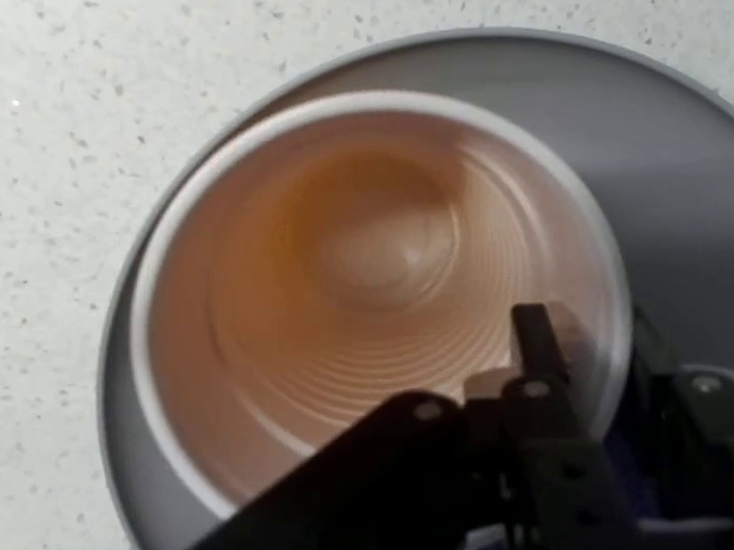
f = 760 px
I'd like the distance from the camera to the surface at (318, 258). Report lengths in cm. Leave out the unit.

24

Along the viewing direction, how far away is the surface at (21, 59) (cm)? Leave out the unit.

25

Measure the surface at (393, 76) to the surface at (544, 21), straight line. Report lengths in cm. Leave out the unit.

5

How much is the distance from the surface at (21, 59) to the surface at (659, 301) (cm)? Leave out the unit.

23

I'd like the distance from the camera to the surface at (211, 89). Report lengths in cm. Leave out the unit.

25

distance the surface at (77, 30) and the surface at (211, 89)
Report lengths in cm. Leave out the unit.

4

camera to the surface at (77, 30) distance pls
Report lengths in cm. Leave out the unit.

25

